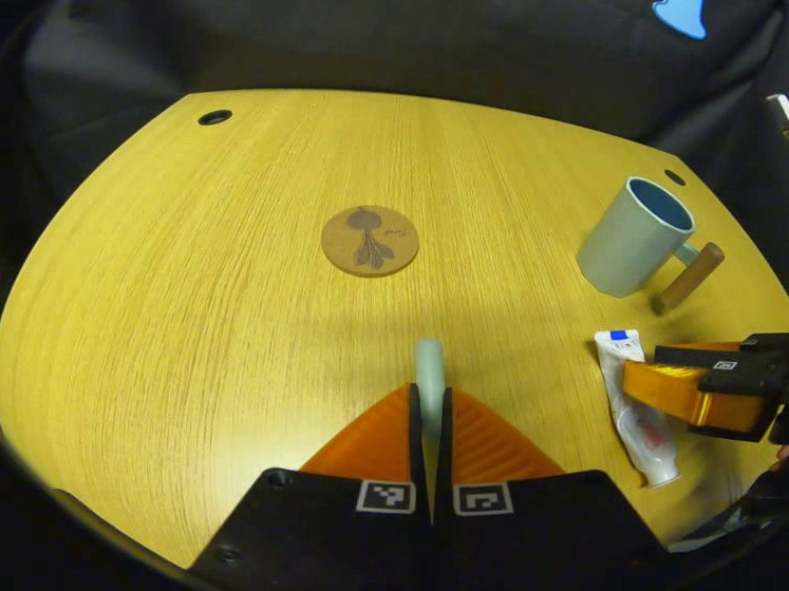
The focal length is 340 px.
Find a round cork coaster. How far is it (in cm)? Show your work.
Position in the image: (368, 232)
Endpoints: (321, 240), (417, 240)
Size in the image = 417 - 321 = 96 px
Real size: about 7.9 cm
Depth = focal length * real size / size in the image = 340 * 7.9 / 96 = 28.0 cm
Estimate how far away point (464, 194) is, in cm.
33.8
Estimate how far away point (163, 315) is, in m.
0.18
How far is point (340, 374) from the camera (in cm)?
19.1
